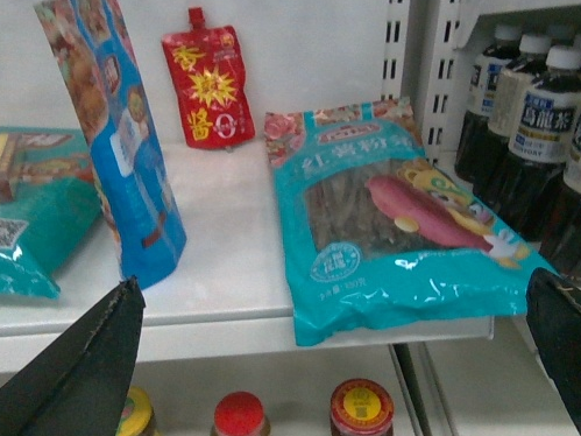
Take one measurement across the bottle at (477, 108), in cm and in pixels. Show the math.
Physical span ≈ 20.2 cm
Edge pixels: (455, 171), (508, 25)
Apparent span = √((508 − 455)² + (171 − 25)²) = 155 px
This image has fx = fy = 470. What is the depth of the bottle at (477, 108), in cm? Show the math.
Distance = focal length × physical span / apparent span = 470 × 20.2 / 155 = 61.3 cm
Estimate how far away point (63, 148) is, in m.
0.497
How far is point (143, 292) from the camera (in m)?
0.377
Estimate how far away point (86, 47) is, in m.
0.298
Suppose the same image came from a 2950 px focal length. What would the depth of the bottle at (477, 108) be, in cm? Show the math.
Distance = focal length × physical span / apparent span = 2950 × 20.2 / 155 = 384.5 cm
